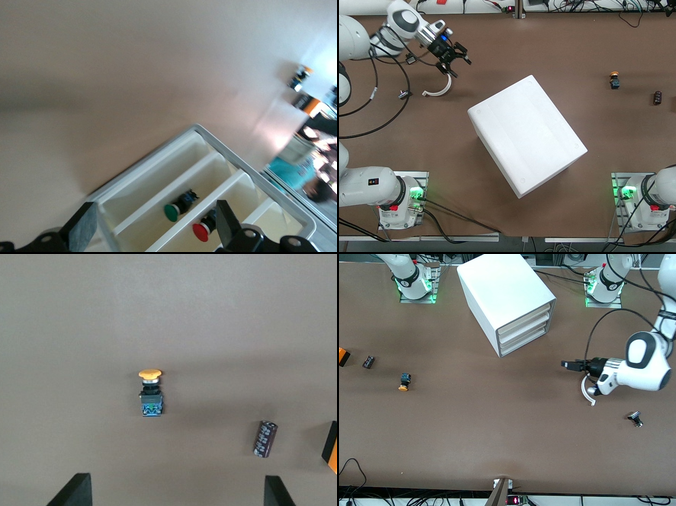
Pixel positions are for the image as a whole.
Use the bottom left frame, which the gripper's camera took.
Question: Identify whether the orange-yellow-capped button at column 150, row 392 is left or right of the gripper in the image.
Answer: left

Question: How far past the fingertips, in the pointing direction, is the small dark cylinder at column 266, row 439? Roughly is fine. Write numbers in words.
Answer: thirty-five centimetres

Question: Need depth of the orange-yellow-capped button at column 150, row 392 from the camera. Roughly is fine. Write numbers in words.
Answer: fifty-one centimetres

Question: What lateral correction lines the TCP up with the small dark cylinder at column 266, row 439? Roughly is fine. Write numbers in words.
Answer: right: thirteen centimetres

